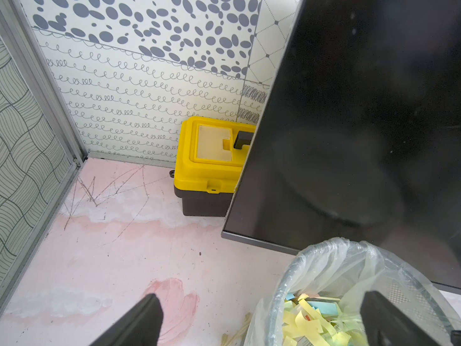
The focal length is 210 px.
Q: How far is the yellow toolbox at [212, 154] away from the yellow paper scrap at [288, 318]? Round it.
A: 31 centimetres
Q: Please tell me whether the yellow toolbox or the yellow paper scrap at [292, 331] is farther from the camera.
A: the yellow toolbox
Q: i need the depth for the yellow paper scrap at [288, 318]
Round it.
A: 35 centimetres
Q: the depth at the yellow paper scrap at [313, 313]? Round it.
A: 36 centimetres
